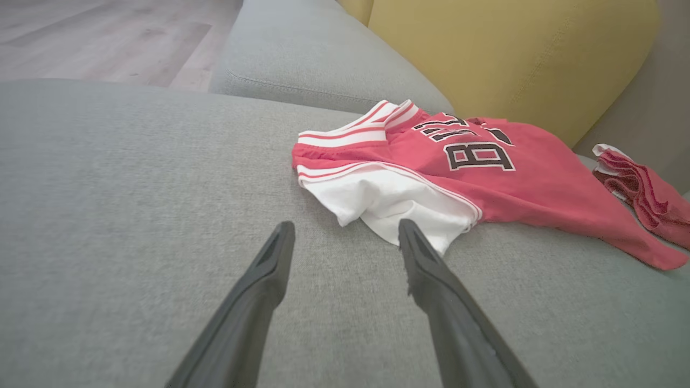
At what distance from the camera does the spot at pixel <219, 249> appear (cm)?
About 15.7 cm from the camera.
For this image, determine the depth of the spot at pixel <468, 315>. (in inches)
Around 2.5 in.
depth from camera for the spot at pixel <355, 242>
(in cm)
Depth: 18.4 cm.
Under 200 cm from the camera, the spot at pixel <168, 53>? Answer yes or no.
Yes
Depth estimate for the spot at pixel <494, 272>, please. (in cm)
19.5 cm.
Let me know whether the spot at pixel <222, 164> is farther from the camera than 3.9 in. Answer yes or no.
Yes
